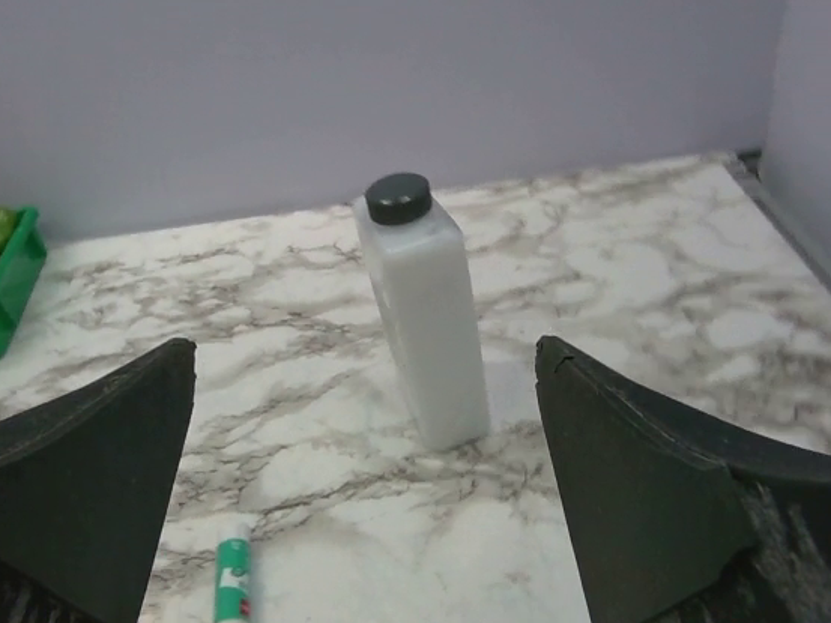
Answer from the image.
Depth of the bare marble from the viewer in meters? Use a full sentence.
Answer: Relative to the camera, the bare marble sits at a depth of 0.502 m.
Is the black cap at a distance of less than 0.3 m from the tips of the gripper fingers? (yes/no)
Answer: yes
from the fingertips, is the green-and-white glue stick under 0.4 m away
(yes/no)
Answer: yes
